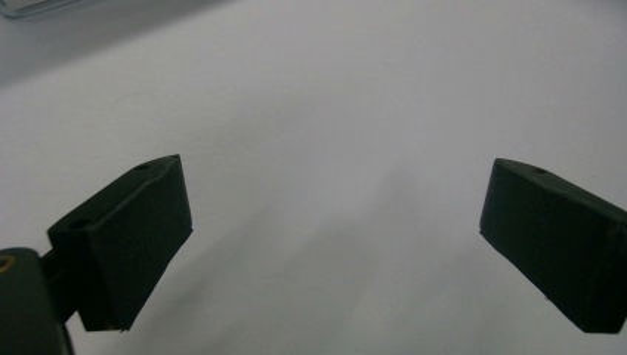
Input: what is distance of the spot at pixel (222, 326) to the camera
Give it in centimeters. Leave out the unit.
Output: 10.8
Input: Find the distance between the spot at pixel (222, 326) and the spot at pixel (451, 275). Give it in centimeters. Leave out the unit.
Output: 8.7
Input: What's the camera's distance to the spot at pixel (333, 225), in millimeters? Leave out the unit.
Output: 130
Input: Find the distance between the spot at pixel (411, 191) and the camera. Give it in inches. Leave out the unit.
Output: 5.6
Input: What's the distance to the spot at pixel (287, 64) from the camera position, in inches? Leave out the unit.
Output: 6.8
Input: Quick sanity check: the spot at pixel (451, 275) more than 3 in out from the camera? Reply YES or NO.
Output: YES.
